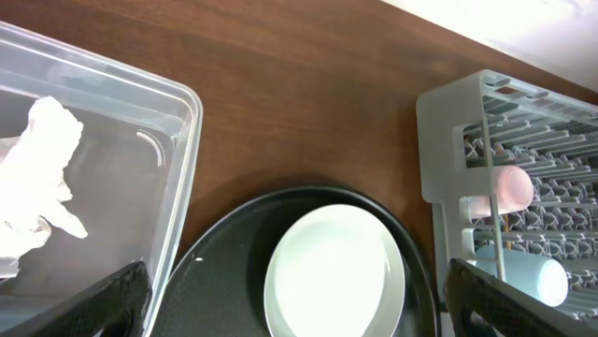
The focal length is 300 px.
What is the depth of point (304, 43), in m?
0.410
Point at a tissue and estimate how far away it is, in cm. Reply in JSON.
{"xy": [37, 178], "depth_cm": 22.4}
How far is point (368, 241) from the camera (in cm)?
39.1
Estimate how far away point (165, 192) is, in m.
0.301
